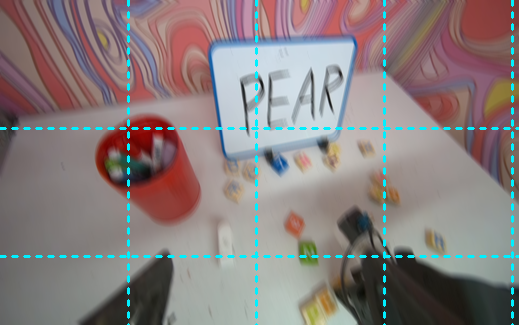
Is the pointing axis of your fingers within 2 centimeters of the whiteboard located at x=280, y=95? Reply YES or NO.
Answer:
NO
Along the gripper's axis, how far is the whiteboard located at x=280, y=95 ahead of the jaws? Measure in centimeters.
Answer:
32.9 centimeters
